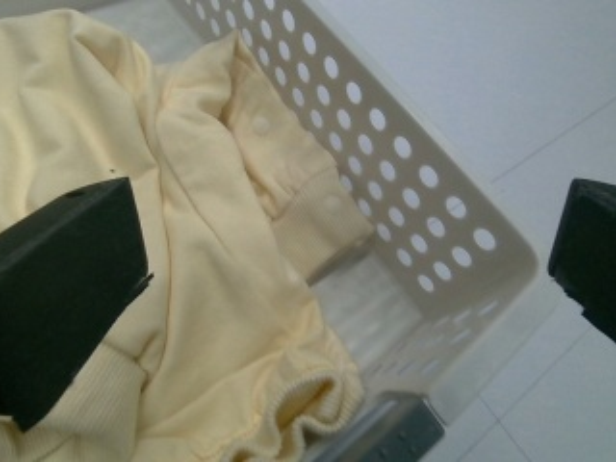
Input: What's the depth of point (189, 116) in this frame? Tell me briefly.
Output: About 0.191 meters from the camera.
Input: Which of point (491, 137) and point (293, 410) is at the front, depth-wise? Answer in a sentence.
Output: It looks like point (293, 410) is nearer.
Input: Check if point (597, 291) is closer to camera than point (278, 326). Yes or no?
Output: yes
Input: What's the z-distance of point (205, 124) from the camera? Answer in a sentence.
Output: I'd say 0.193 meters.
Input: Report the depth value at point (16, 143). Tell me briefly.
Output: 0.179 meters from the camera.
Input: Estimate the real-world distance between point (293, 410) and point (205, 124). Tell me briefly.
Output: About 0.129 meters, straight-line.
